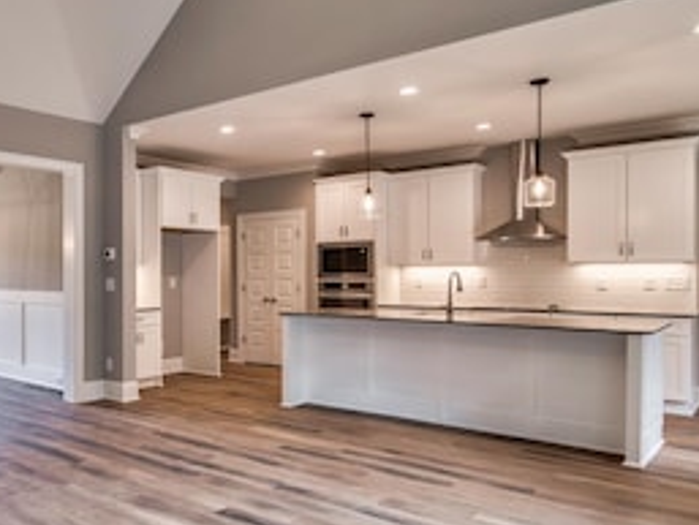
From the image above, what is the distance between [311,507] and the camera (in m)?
3.55

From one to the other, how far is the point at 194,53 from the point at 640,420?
4.36 meters

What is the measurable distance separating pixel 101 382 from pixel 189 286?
218 cm

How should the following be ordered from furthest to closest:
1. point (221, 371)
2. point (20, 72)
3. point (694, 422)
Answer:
1. point (221, 371)
2. point (694, 422)
3. point (20, 72)

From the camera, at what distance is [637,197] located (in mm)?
7250

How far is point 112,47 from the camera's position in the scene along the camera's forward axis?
558 cm

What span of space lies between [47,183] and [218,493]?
15.9ft

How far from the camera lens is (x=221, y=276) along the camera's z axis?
9008mm

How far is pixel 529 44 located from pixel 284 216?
16.6 ft

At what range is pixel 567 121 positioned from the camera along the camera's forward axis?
7.17 m

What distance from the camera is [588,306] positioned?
25.4 ft

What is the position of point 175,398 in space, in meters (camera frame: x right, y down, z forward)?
(-1.87, 1.42, 6.45)

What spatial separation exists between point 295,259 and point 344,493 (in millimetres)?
5474

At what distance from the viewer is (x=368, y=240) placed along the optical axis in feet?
27.5

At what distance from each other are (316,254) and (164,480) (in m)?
5.20

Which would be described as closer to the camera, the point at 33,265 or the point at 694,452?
the point at 694,452

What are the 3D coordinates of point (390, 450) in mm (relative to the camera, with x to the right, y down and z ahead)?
(203, 1358, 4836)

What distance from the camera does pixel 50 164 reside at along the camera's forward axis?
232 inches

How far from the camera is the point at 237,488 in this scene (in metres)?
3.77

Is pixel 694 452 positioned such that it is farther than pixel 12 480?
Yes

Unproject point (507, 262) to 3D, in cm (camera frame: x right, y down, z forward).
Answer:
(160, 2, 811)

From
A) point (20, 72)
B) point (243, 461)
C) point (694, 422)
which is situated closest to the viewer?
point (243, 461)

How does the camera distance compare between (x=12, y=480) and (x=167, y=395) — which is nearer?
(x=12, y=480)
